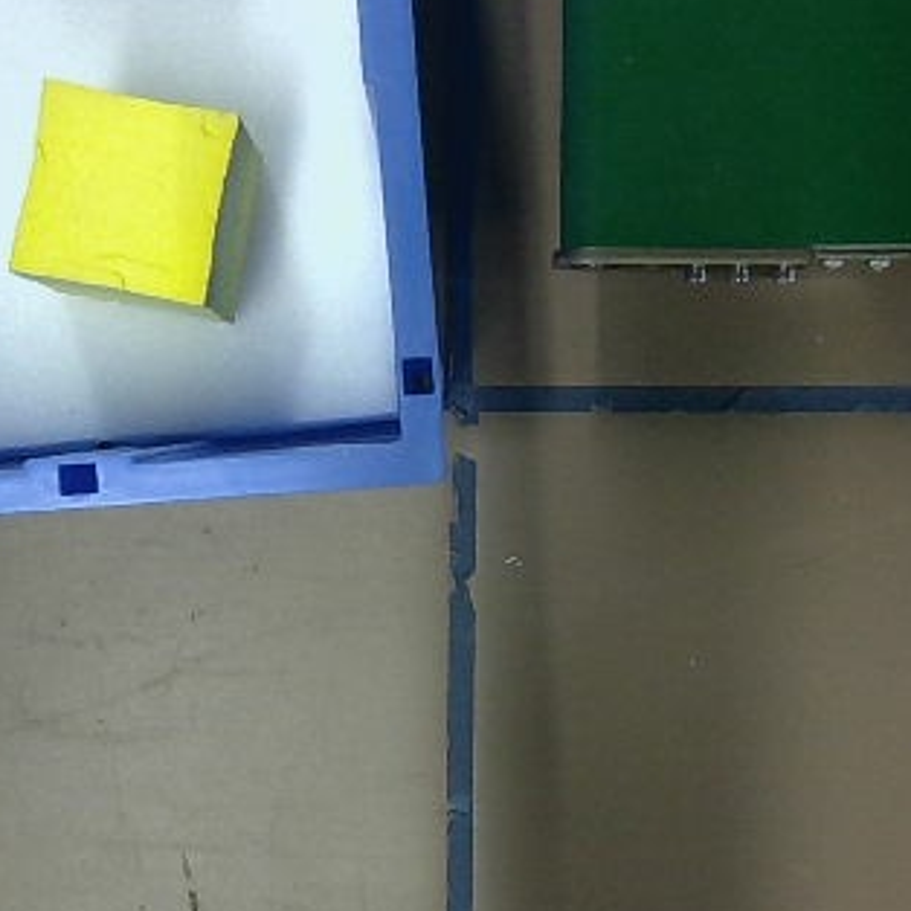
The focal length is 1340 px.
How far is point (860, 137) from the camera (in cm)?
42.2
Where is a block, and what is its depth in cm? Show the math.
Pixel: (146, 184)
Endpoints: (122, 290), (158, 102)
Size in the image = √((158 - 122)² + (290 - 102)²) = 191 px
True size ≈ 5.7 cm
Depth = focal length · true size / size in the image = 1340 · 5.7 / 191 = 40.0 cm
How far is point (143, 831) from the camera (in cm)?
51.5
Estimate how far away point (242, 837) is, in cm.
51.5
